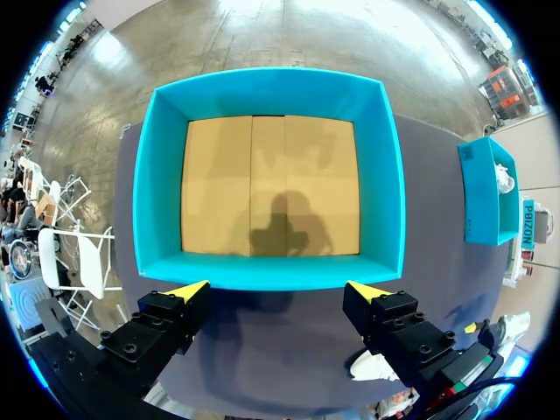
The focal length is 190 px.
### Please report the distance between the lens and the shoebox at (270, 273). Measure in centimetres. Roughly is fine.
24 centimetres.

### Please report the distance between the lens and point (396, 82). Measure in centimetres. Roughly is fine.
111 centimetres.

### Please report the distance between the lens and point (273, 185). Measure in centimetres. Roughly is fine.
34 centimetres.

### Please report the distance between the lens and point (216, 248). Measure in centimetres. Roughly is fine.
34 centimetres.

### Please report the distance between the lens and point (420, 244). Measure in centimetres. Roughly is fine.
35 centimetres.

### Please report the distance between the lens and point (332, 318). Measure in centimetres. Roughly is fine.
34 centimetres.

